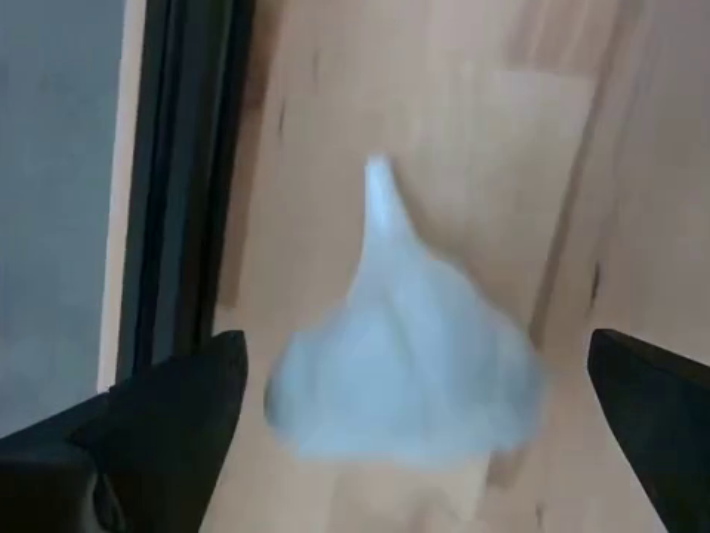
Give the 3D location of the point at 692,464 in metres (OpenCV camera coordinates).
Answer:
(0.054, 0.032, 0.074)

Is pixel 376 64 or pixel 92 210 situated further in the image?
pixel 92 210

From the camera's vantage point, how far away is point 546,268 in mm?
121

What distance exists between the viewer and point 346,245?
0.454 ft

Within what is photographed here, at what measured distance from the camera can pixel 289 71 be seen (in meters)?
0.136

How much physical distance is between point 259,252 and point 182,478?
7.9 cm

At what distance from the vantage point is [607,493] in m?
0.124

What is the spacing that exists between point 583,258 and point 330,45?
88 millimetres

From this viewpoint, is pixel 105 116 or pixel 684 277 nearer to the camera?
pixel 684 277

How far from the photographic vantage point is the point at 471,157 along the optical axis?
0.123m

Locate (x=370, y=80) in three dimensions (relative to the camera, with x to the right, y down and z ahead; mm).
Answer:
(4, -50, 129)

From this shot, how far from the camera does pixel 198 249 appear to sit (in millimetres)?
148

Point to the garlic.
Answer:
[406, 356]

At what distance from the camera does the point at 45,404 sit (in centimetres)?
145.5

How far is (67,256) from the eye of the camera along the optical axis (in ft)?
4.349

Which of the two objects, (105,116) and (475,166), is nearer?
(475,166)

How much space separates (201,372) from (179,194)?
69mm

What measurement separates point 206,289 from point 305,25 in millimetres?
83
